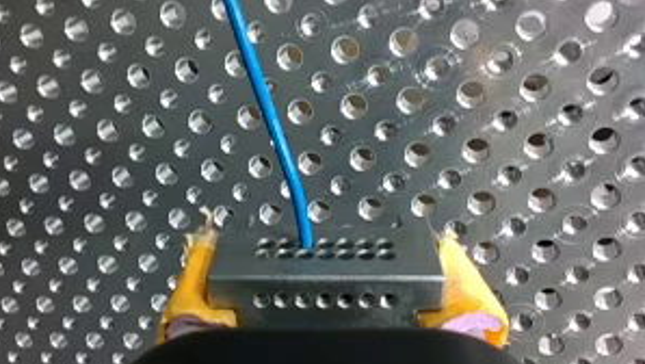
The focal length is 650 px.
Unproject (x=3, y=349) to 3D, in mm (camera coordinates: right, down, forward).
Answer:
(-157, 83, 322)

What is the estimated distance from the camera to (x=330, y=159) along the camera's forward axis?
23.9 centimetres

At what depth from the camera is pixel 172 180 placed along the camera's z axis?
0.26 meters

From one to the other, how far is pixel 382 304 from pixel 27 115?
20.2 cm

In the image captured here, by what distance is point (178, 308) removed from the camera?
0.383 feet

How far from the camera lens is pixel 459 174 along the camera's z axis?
0.23 meters

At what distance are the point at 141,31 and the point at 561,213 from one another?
16.3 centimetres

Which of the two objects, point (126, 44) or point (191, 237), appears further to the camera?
point (191, 237)

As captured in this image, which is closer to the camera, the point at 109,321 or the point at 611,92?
the point at 611,92

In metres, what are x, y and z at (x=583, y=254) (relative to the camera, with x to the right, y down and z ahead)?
(0.092, 0.026, 0.232)

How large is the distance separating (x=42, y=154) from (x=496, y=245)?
185mm

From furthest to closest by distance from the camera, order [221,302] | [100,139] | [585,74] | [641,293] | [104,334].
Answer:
1. [104,334]
2. [100,139]
3. [641,293]
4. [585,74]
5. [221,302]

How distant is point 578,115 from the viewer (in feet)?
0.70

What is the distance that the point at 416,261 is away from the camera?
11.8 centimetres

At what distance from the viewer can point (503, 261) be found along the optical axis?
0.24 m

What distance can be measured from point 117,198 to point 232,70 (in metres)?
0.08

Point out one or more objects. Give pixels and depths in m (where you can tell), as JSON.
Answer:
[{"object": "blue cable", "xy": [258, 83]}, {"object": "connector", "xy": [325, 269], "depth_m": 0.116}]

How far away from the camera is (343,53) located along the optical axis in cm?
22.2
